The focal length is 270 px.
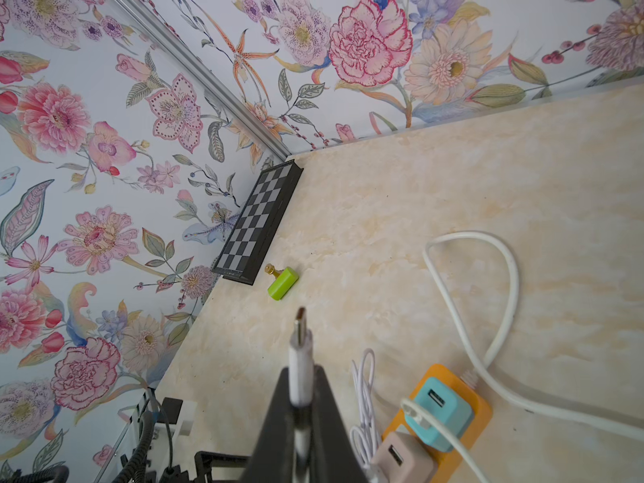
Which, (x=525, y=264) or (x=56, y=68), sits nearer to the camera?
(x=525, y=264)

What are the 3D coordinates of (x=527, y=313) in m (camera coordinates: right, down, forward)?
(0.191, 0.063, 0.272)

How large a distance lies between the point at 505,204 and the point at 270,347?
39.7cm

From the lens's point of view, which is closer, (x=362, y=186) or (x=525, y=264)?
(x=525, y=264)

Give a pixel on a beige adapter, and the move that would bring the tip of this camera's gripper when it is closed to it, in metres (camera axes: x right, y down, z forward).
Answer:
(399, 460), offset (0.066, 0.109, 0.121)

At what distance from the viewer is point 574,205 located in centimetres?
28.9

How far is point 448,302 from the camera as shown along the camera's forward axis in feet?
0.957

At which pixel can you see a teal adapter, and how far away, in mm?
(440,412), 214 mm

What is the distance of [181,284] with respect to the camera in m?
0.728

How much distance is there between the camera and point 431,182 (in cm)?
41.9

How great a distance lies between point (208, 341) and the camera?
0.613 metres

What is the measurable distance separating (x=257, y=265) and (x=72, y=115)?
500 millimetres

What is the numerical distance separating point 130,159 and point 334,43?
0.529 m

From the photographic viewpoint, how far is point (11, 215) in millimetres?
494

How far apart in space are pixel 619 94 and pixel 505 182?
13.0cm

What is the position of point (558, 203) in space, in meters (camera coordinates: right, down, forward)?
(0.243, -0.037, 0.299)

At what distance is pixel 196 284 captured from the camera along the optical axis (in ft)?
2.473

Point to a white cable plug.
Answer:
(300, 346)

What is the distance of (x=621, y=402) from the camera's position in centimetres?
21.6

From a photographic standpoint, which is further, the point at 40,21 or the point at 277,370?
the point at 40,21
